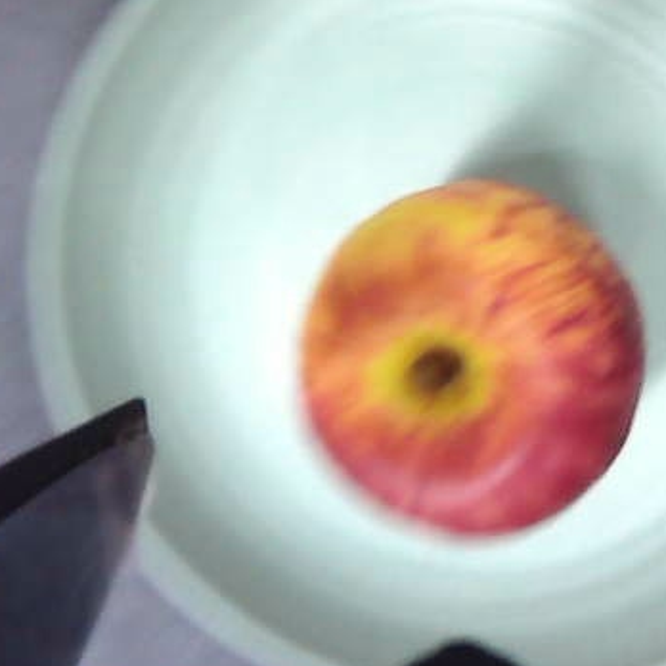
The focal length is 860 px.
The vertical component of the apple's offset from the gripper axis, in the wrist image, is 0.6 cm up.
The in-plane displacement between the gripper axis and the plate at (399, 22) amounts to 1.2 cm to the left and 5.0 cm up.
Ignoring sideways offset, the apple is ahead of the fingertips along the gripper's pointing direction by 2.1 cm.
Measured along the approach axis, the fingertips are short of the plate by 10.1 cm.
